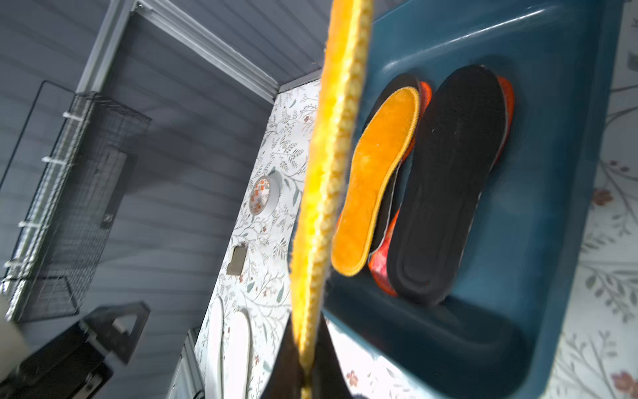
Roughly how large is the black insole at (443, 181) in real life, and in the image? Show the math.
Real size ≈ 22.6 cm
Edge pixels: (404, 295), (483, 67)
Size in pixels = √((483 - 404)² + (295 - 67)²) = 241 px
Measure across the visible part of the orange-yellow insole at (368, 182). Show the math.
Real size ≈ 23.3 cm
Edge pixels: (337, 270), (404, 87)
Size in pixels = √((404 - 337)² + (270 - 87)²) = 195 px
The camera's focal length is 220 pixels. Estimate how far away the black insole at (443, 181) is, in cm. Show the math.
Depth = focal length × real size / size in pixels = 220 × 22.6 / 241 = 20.6 cm
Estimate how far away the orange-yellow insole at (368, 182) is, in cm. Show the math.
Depth = focal length × real size / size in pixels = 220 × 23.3 / 195 = 26.3 cm
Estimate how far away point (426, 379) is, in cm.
15.8
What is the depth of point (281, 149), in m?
0.541
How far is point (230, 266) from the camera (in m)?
0.521
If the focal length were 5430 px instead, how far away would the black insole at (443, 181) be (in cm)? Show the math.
Depth = focal length × real size / size in pixels = 5430 × 22.6 / 241 = 509.2 cm
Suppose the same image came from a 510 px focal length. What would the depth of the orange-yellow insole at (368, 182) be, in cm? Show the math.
Depth = focal length × real size / size in pixels = 510 × 23.3 / 195 = 60.9 cm
